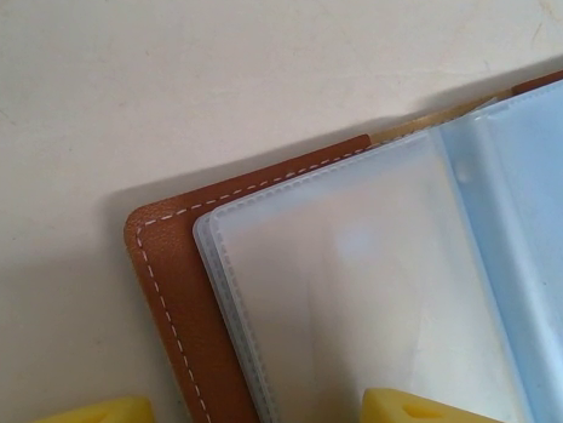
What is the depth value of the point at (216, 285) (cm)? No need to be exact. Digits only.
9

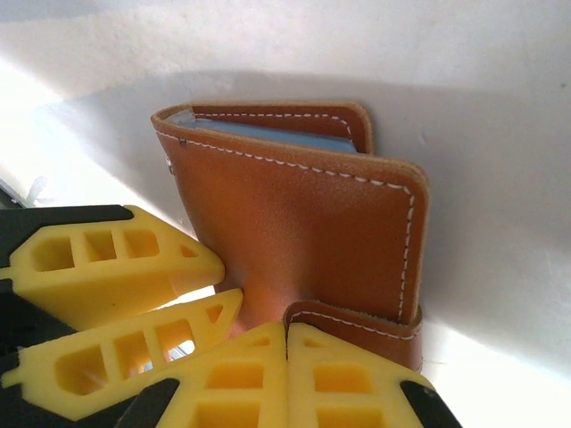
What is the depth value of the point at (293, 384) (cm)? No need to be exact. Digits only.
6

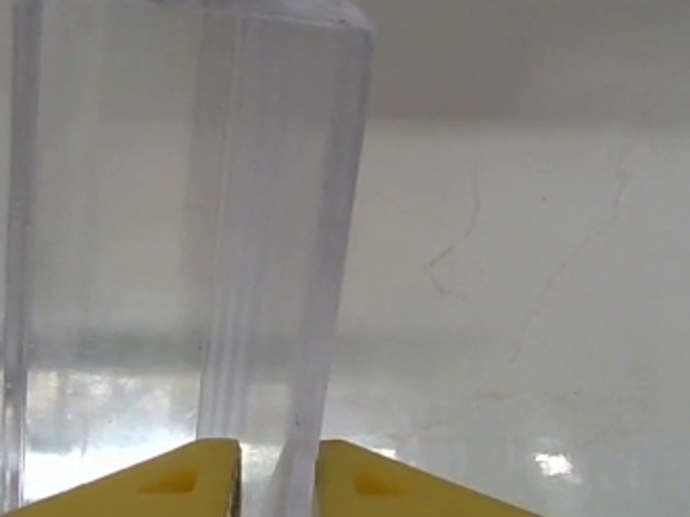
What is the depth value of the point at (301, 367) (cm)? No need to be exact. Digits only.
15

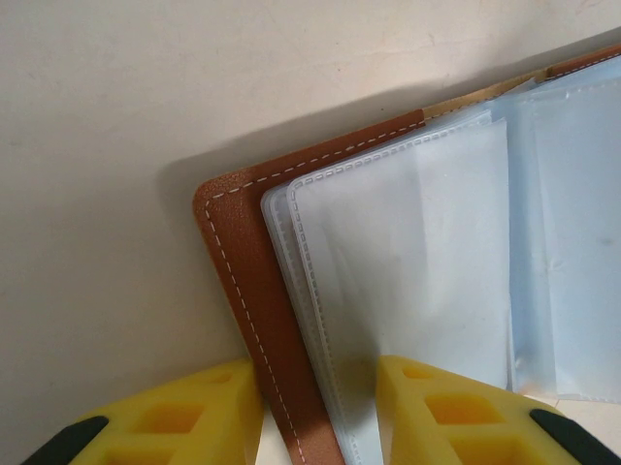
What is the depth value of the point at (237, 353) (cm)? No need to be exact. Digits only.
9

